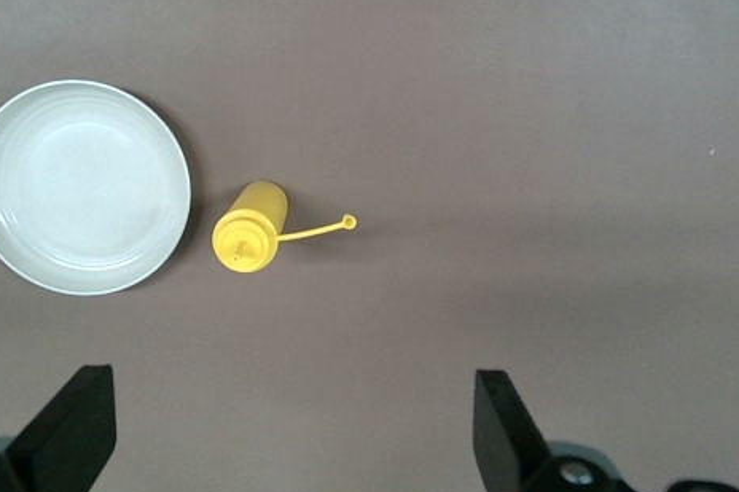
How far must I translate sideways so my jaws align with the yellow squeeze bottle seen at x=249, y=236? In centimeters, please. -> Left 5.1 centimeters.
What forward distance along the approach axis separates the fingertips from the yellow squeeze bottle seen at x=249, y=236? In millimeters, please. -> 272 millimeters.
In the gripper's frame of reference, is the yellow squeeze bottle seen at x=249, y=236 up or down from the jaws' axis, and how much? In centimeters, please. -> Down 2.6 centimeters.
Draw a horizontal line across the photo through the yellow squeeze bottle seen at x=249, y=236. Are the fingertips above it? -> No.
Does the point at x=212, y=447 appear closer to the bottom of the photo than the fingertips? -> Yes.
